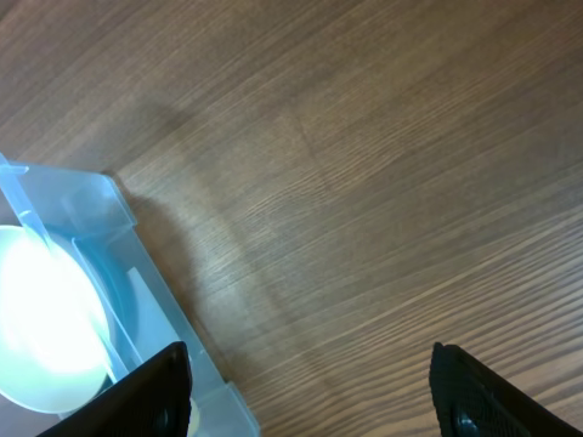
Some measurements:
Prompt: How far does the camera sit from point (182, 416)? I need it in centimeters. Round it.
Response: 9cm

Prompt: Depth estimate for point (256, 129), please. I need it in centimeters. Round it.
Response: 40cm

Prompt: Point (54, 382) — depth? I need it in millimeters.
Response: 453mm

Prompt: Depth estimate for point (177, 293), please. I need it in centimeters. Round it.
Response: 45cm

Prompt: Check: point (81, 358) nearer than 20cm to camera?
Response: no

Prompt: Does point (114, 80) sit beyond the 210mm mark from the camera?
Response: yes

